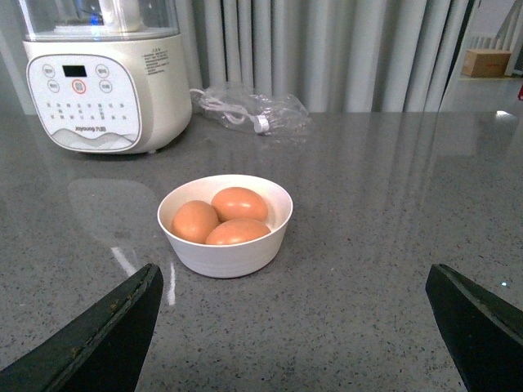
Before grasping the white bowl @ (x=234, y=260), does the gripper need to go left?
yes
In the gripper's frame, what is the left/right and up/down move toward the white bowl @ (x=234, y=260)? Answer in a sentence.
It's 2.9 cm left and 9.6 cm down.
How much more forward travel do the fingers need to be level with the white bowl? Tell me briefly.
Roughly 11.7 cm ahead of the tips.
